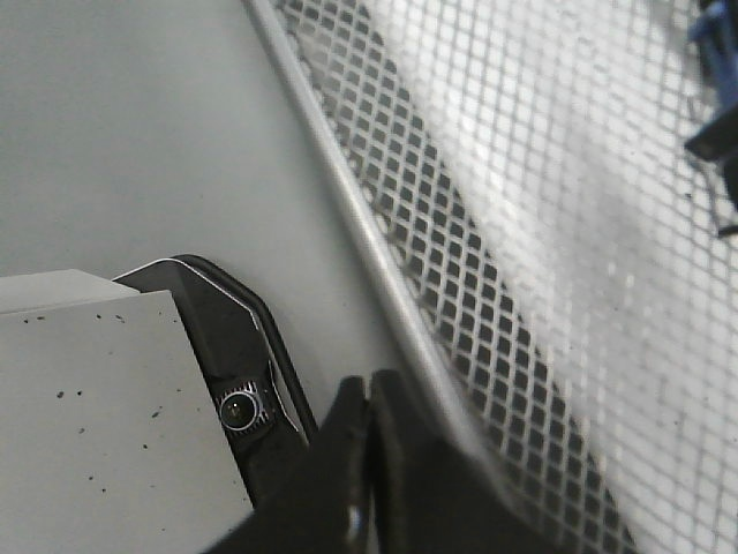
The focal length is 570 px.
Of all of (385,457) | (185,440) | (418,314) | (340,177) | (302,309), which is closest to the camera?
(385,457)

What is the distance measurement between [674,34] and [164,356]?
639 mm

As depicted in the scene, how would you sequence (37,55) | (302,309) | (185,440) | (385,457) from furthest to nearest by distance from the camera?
(37,55) > (302,309) > (185,440) > (385,457)

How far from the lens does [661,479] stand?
0.181m

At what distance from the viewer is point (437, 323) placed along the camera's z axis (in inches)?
7.77

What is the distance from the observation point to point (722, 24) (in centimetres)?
20.8

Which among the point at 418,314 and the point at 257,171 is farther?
the point at 257,171

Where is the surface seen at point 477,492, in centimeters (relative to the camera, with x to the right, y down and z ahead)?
(1.4, 2.9, 7.3)

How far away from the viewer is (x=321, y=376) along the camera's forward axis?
3.031ft

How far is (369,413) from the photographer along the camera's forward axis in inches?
3.79

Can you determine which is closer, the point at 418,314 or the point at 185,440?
the point at 418,314

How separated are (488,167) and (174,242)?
0.825 metres

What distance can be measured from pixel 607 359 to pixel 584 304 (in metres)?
0.019

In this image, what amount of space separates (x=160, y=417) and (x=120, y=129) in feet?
1.838

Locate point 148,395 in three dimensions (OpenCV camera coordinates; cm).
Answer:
(-24.1, 14.6, 63.5)

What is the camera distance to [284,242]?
0.944 metres

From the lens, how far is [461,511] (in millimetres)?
67

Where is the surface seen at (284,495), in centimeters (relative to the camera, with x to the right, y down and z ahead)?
(-1.1, 3.0, 7.4)

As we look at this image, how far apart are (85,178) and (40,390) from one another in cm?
56.3

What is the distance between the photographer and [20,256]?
951 millimetres

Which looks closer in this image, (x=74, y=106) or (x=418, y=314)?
(x=418, y=314)

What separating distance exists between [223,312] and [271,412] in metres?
0.168

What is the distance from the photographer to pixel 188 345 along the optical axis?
2.489 feet
